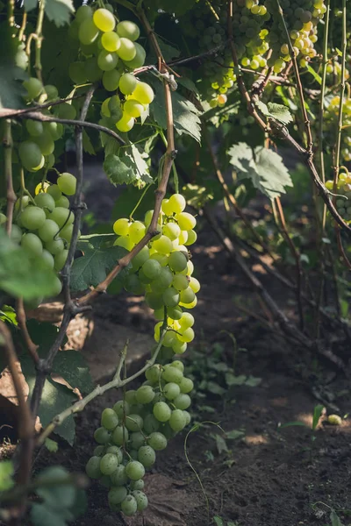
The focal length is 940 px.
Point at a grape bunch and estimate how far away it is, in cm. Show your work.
Location: (164, 269)
Edges: (162, 201), (178, 353)
Size in pixels = √((178 - 162)² + (353 - 201)²) = 153 px
Physical size ≈ 18.3 cm
Depth = focal length · physical size / size in pixels = 940 · 18.3 / 153 = 112.4 cm
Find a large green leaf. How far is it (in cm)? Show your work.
Location: (261, 168)
Edges: (231, 147), (291, 186)
Size in pixels = √((291 - 231)² + (186 - 147)²) = 72 px
Physical size ≈ 11.1 cm
Depth = focal length · physical size / size in pixels = 940 · 11.1 / 72 = 144.9 cm
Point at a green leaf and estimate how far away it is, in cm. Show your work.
Location: (52, 401)
Edges: (25, 357), (74, 437)
Size in pixels = √((74 - 25)² + (437 - 357)²) = 94 px
Physical size ≈ 10.8 cm
Depth = focal length · physical size / size in pixels = 940 · 10.8 / 94 = 108.0 cm
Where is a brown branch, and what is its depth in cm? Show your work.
Location: (161, 184)
Edges: (89, 302), (142, 10)
Size in pixels = √((142 - 89)² + (302 - 10)²) = 297 px
Physical size ≈ 32.4 cm
Depth = focal length · physical size / size in pixels = 940 · 32.4 / 297 = 102.5 cm
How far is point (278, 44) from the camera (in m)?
1.25
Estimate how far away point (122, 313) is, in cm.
187.5
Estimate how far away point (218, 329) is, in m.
1.86
